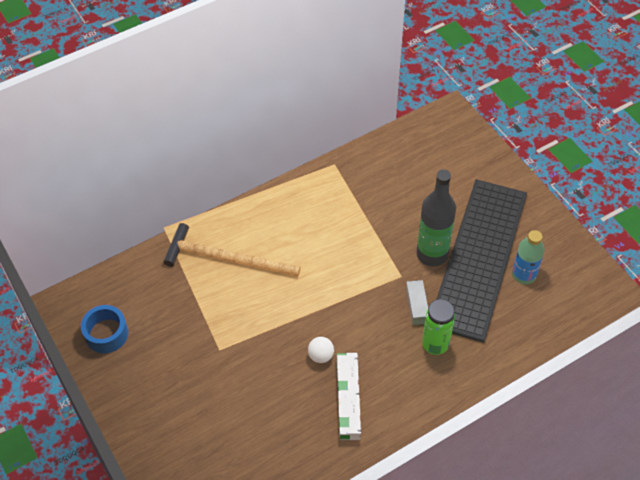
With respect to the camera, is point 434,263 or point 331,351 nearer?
point 331,351

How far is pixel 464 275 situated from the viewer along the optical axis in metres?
2.353

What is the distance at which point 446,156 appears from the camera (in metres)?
2.568

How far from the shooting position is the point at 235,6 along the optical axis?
2.419 m

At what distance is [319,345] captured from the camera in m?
2.207

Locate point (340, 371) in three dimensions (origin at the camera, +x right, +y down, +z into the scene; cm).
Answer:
(4.4, 28.4, 219.5)

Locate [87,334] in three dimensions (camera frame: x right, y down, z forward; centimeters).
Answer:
(-51.1, 20.8, 223.8)

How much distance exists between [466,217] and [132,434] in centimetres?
92.9

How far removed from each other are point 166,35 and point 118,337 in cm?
70.7

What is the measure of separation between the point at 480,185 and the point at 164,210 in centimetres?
90.6

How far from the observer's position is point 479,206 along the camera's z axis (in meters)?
2.459

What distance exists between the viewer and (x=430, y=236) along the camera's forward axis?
7.502ft

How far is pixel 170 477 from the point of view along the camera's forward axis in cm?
210.2

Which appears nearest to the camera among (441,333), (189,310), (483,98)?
(441,333)

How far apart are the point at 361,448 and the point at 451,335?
1.112ft

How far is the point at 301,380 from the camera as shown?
222.3cm
